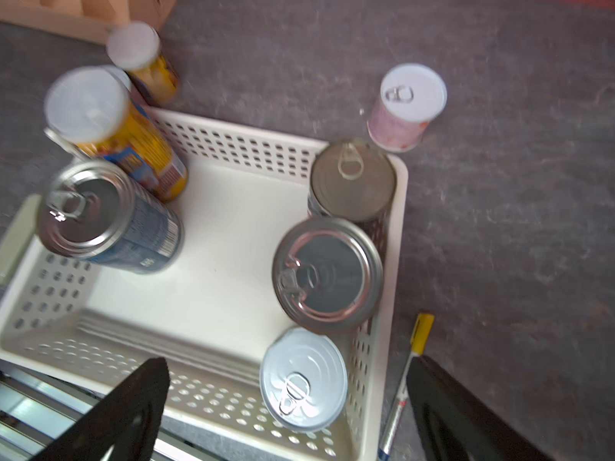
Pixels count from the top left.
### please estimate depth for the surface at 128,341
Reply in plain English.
That's 11 in.

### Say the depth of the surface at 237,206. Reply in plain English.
The camera is 13 in from the surface at 237,206.

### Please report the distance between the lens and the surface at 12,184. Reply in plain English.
It's roughly 13 in from the lens.

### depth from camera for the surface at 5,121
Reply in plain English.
Approximately 14 in.

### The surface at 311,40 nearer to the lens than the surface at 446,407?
No

